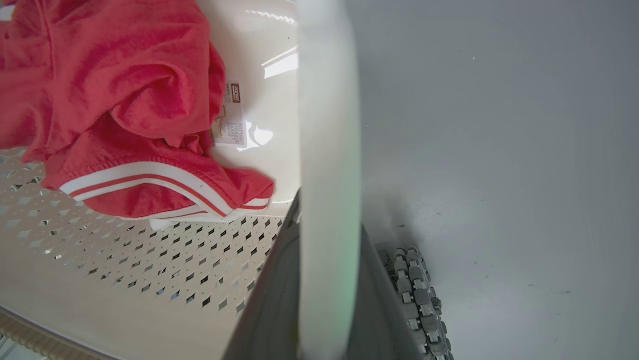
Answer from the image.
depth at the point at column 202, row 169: 21.6 centimetres.
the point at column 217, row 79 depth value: 20.9 centimetres.
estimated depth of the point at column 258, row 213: 26.0 centimetres.
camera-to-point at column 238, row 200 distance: 23.9 centimetres.
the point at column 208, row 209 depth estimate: 23.1 centimetres.
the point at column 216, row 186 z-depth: 22.2 centimetres.
